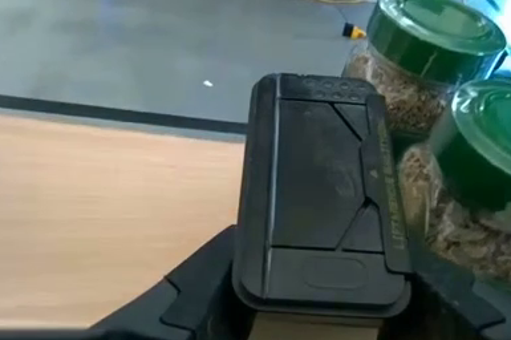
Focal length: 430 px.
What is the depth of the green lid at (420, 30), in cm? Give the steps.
Physical span ≈ 4.2 cm
Opposite edges: (375, 10), (496, 64)
Apparent span = √((496 − 375)² + (64 − 10)²) = 133 px
Depth = focal length × physical span ÷ apparent span = 430 × 4.2 ÷ 133 = 13.6 cm
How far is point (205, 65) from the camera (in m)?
1.950
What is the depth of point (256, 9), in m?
2.425
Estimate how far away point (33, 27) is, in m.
1.897
